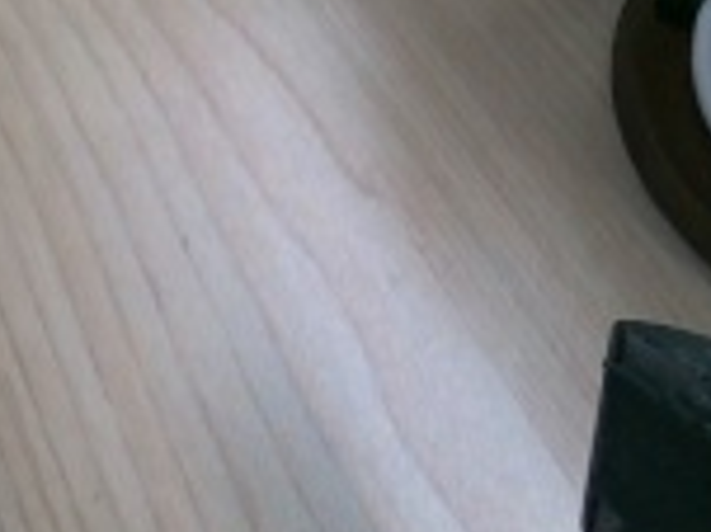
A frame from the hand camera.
What's nearer the camera in this picture, the surface at (454, 407) or the surface at (369, 44)? -> surface at (454, 407)
Find the distance between the surface at (308, 247) and the camera. Use cm. -> 18.3
How far apart are the surface at (369, 44) and the surface at (454, 407) in real space, point to point in cm? -> 7.4
closest to cam between the surface at (49, 397) and the surface at (72, 68)? -> surface at (49, 397)
depth check: the surface at (233, 501) vs the surface at (237, 176), which is farther -> surface at (237, 176)
Give me the direct distance from the surface at (72, 68) to the surface at (233, 501). Use cm. -> 9.2
